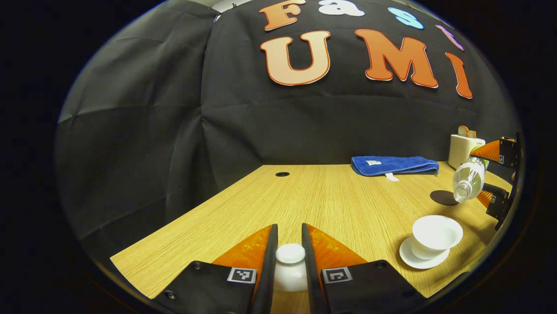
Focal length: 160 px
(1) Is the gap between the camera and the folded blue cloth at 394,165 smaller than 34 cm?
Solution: no
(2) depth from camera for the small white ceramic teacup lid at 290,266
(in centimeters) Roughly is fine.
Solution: Approximately 8 cm.
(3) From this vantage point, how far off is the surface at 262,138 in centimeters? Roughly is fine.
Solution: 68 cm, roughly.
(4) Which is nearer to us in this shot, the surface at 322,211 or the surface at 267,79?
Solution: Closer: the surface at 322,211
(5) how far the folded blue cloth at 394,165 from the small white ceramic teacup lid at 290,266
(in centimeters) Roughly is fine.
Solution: It's about 55 cm.
